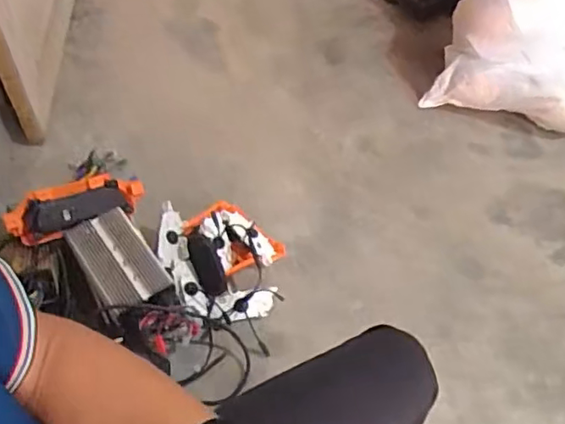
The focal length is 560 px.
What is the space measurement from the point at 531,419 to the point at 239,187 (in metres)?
0.91

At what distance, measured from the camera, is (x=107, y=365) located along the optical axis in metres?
0.36

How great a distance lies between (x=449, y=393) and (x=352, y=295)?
28.1 centimetres

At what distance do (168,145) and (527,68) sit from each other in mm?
992

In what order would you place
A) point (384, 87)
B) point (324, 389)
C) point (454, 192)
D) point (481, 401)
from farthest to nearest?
1. point (384, 87)
2. point (454, 192)
3. point (481, 401)
4. point (324, 389)

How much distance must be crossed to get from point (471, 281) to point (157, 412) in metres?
1.02

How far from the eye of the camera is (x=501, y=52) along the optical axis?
4.554ft

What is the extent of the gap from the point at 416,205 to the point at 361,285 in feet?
0.82

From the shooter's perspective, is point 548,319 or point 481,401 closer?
point 481,401

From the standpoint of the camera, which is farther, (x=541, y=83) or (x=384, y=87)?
(x=384, y=87)

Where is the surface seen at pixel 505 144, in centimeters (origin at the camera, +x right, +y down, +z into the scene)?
(58.2, -17.6, 147.2)

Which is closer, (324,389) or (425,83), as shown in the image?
(324,389)

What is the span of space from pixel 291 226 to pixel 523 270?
54.6 centimetres

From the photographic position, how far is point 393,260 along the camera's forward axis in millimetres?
1267

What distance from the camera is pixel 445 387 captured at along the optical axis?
1076 mm

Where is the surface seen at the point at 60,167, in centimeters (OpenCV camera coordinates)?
(-54.9, -11.0, 139.5)

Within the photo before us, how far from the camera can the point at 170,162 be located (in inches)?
65.13

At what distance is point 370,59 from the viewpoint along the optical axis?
67.52 inches

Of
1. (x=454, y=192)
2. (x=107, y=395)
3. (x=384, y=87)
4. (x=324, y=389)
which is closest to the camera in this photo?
(x=107, y=395)

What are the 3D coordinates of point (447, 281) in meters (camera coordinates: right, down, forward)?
(0.362, 0.151, 1.234)

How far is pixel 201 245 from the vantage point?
1200 mm

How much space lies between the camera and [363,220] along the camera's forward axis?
4.348ft

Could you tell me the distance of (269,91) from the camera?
1.70m
